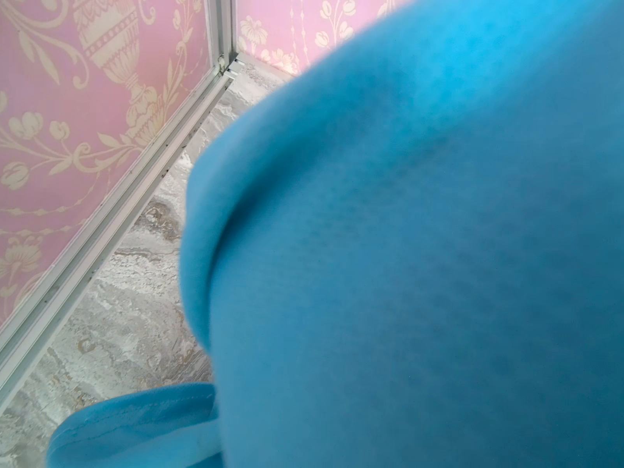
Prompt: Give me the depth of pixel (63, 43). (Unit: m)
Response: Approx. 0.238 meters.

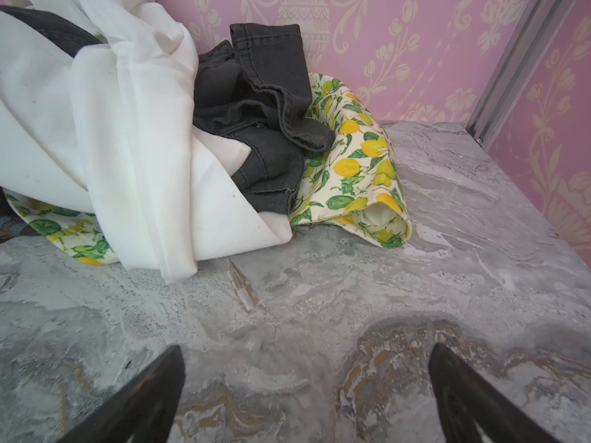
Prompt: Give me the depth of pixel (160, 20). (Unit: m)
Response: Approx. 0.235 meters.

